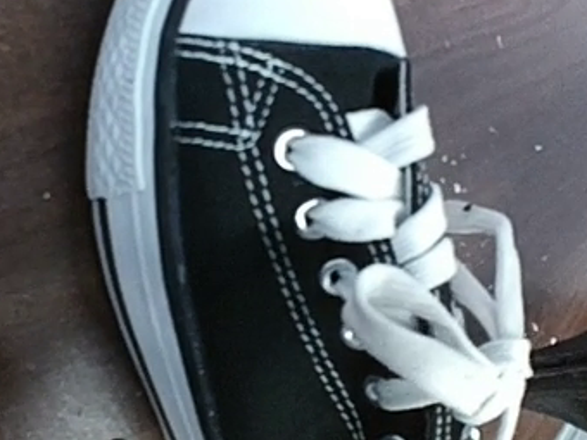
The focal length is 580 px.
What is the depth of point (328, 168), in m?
0.127
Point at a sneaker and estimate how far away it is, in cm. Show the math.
Location: (289, 282)
Edges: (112, 297), (427, 180)
Apparent span = √((427 − 112)² + (297 − 180)²) = 336 px
Physical span ≈ 7.9 cm
Distance = focal length × physical span ÷ apparent span = 580 × 7.9 ÷ 336 = 13.6 cm
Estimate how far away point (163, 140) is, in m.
0.117
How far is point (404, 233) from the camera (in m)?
0.135
